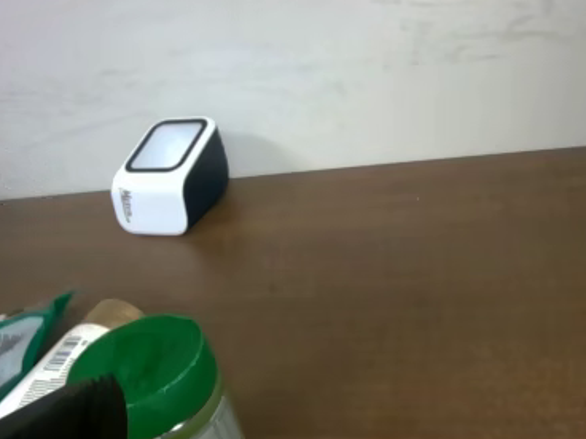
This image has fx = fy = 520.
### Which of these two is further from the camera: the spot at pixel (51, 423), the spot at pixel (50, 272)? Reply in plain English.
Comparing the spot at pixel (50, 272) and the spot at pixel (51, 423), the more distant object is the spot at pixel (50, 272).

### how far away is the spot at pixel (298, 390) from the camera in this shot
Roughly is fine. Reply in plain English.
From where the picture was taken, the spot at pixel (298, 390) is about 33 cm away.

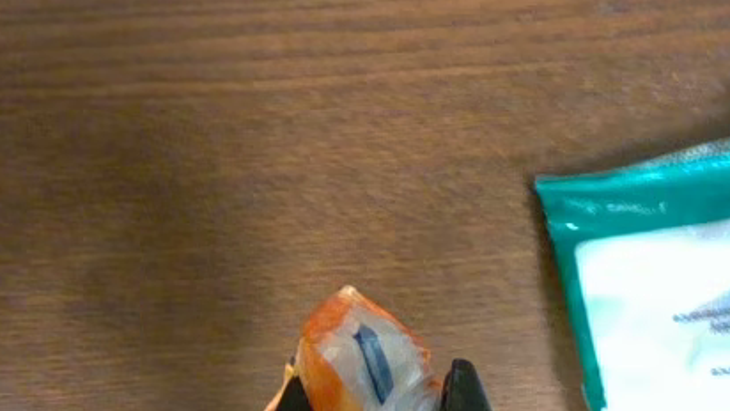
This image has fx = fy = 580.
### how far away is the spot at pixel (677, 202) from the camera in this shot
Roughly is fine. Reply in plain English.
From where the picture was taken, the spot at pixel (677, 202) is about 15 cm away.

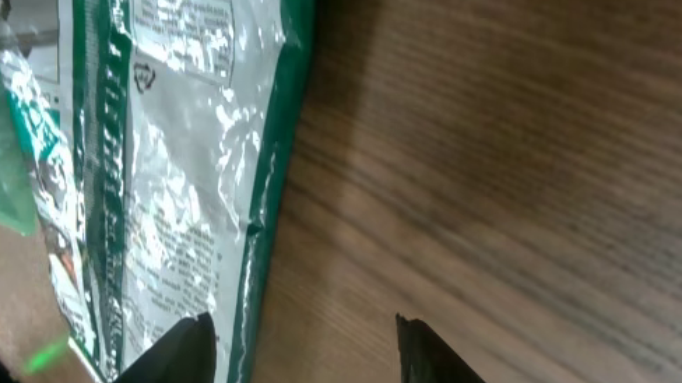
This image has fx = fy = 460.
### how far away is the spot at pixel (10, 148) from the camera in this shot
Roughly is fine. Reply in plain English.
From where the picture was taken, the spot at pixel (10, 148) is about 15 cm away.

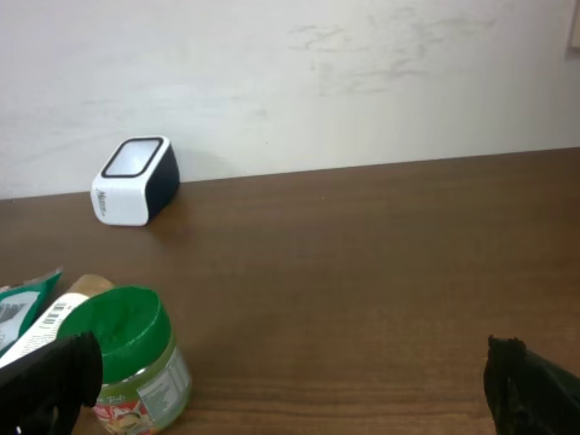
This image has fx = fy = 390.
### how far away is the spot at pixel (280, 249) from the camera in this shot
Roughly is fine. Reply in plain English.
From where the picture was taken, the spot at pixel (280, 249) is about 45 cm away.

